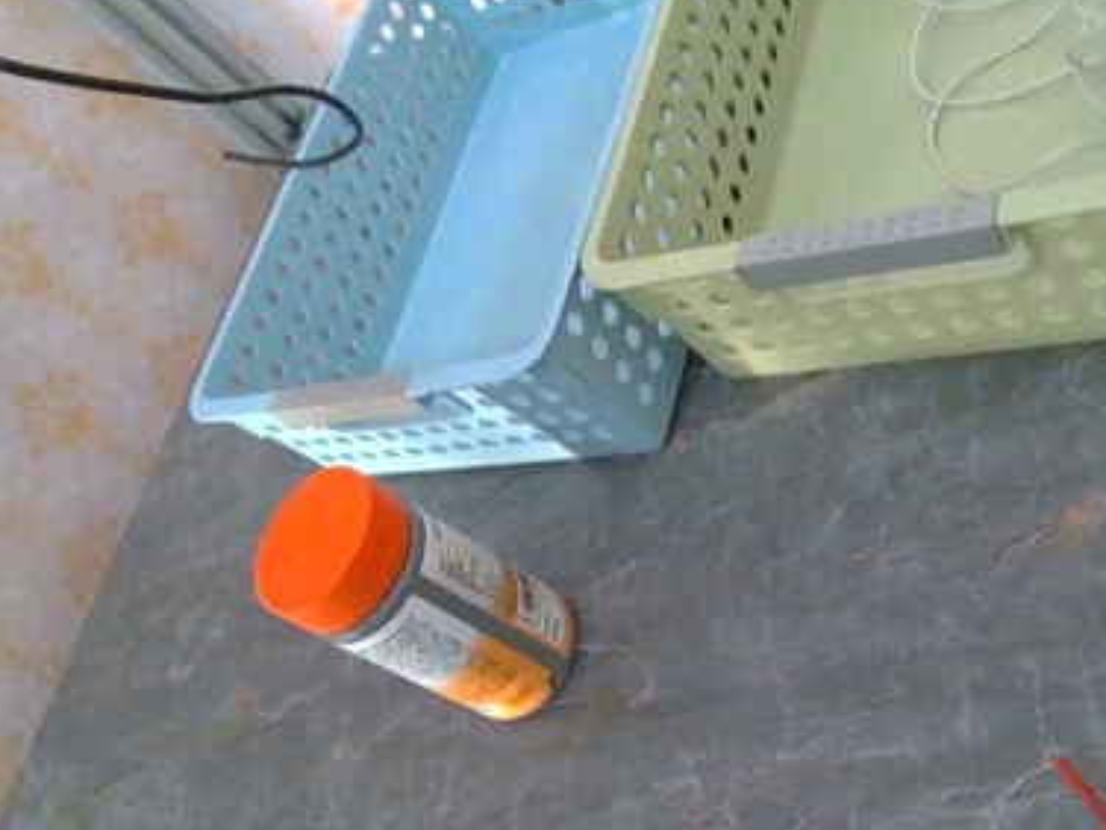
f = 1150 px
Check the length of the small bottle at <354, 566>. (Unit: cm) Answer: around 11.5 cm
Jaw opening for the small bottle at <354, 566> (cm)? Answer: around 5.0 cm
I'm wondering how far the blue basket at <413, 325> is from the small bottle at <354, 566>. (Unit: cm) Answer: around 25.7 cm
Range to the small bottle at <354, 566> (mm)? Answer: around 345 mm
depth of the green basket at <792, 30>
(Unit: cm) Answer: around 48.7 cm
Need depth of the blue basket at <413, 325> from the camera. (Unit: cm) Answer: around 57.5 cm
